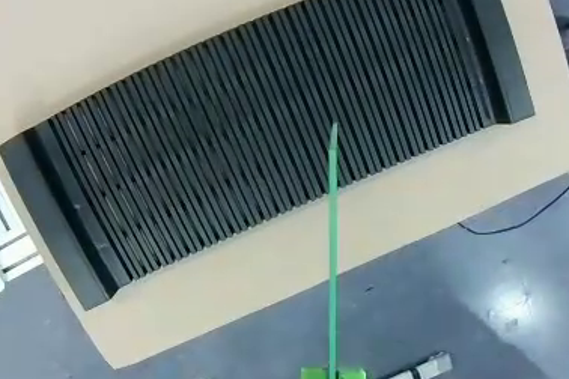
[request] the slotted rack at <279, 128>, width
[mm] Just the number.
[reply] 176
